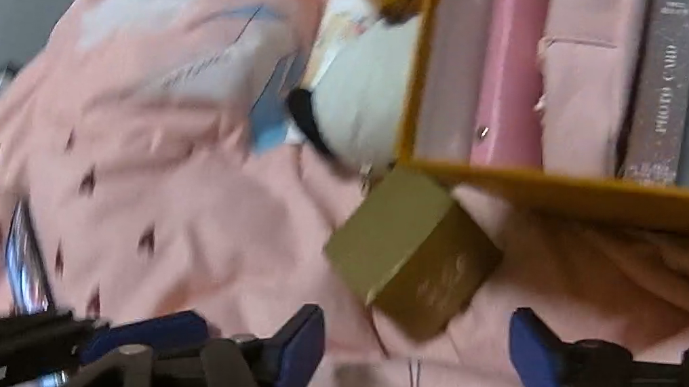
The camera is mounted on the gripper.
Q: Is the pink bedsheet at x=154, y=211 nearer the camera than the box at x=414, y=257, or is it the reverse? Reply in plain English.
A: Closer: the box
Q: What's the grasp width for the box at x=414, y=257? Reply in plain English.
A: roughly 7.2 cm
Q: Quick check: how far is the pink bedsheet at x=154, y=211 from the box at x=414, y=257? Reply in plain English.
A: 15.6 cm or so.
